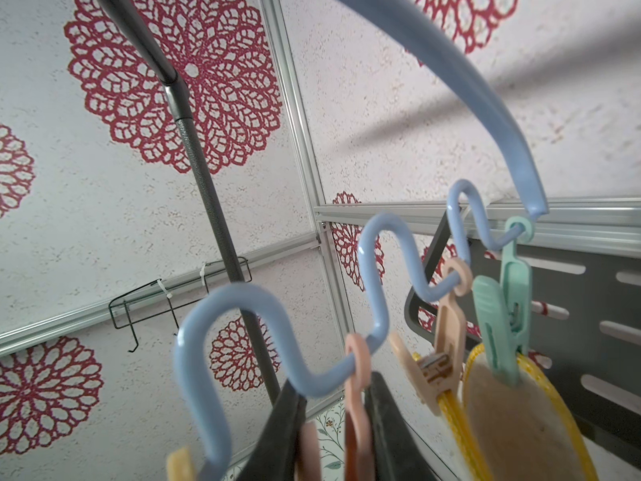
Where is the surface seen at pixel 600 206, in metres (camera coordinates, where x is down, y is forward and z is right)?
(-0.020, 0.162, 0.181)

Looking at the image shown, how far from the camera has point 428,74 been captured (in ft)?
0.928

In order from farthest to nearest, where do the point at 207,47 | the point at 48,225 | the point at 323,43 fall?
1. the point at 207,47
2. the point at 48,225
3. the point at 323,43

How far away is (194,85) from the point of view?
0.555 m

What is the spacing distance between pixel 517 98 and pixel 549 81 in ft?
0.080

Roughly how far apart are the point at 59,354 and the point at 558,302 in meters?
0.745

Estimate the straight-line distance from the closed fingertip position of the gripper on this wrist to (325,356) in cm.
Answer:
67.5

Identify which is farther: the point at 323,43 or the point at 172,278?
the point at 172,278

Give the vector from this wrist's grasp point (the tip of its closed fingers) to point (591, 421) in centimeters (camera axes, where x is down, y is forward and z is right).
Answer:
(4.4, 4.5, 14.3)

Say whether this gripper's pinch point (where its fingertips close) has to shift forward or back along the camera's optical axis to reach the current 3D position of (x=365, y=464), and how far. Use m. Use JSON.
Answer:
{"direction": "back", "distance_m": 0.022}

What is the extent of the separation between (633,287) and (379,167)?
0.308 meters

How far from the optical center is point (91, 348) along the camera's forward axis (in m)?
0.540

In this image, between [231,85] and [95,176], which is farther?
[231,85]

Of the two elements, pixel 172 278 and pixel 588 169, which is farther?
pixel 172 278

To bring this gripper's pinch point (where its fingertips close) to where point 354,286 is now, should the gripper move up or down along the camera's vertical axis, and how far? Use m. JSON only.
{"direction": "down", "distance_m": 0.053}

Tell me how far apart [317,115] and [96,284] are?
20.59 inches

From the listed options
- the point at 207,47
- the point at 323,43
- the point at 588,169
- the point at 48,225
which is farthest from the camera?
the point at 207,47

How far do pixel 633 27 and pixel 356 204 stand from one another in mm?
376

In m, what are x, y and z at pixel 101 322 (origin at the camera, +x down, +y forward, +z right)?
(0.139, 0.520, -0.401)

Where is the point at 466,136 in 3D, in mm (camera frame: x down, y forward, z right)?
(-99, 264, 149)

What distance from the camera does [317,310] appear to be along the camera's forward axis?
2.313 feet

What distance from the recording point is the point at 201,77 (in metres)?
0.558

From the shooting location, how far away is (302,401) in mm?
84

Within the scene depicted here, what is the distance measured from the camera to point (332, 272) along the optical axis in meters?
0.687

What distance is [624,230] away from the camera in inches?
6.01

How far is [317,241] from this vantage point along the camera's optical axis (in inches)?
26.11

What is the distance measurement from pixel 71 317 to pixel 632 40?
761 mm
